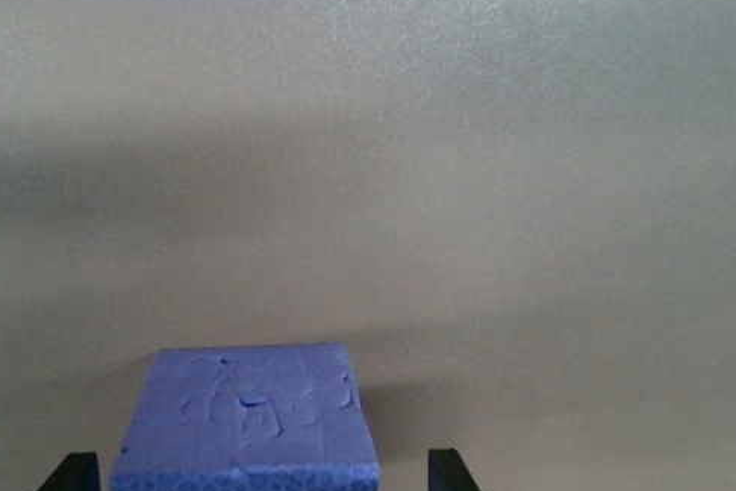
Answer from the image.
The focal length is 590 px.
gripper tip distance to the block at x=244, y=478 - 1.7 inches.
